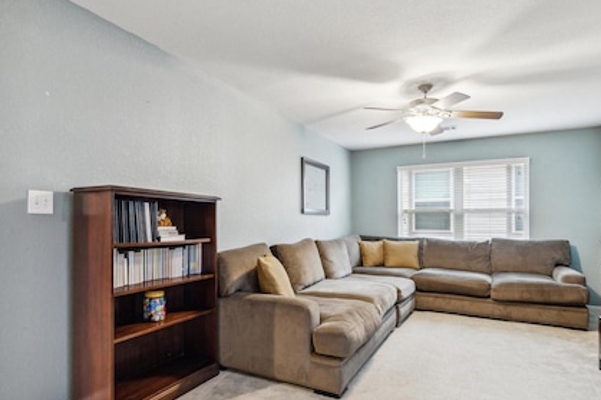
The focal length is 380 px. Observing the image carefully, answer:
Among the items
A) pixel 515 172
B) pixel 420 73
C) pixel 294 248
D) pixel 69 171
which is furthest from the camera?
pixel 515 172

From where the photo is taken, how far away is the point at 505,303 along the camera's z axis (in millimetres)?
4396

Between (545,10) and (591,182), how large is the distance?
12.5 ft

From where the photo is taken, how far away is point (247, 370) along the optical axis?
106 inches

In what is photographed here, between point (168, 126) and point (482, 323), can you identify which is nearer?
point (168, 126)

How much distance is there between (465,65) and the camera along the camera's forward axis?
314 cm

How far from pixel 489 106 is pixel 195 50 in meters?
3.19

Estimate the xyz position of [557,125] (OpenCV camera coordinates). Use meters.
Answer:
(3.27, -0.94, 5.12)

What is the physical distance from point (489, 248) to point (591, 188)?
4.85ft

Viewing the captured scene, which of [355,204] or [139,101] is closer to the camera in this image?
[139,101]

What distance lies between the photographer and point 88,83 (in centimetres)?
224

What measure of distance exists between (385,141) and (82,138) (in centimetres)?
456

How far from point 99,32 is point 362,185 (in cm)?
486

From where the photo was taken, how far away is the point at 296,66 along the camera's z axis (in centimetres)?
310

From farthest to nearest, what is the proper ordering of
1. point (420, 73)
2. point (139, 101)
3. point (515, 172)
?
point (515, 172)
point (420, 73)
point (139, 101)

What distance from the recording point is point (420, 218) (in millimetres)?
6197

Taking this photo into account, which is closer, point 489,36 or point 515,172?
point 489,36

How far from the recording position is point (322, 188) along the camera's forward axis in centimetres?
542

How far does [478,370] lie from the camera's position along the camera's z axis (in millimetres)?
2904

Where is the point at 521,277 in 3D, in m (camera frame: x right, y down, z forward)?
(2.59, 0.93, 4.59)

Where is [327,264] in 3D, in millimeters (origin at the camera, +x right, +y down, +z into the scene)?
(310, 787, 4500)

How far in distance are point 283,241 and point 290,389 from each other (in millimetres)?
1977

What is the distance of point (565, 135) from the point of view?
538 cm
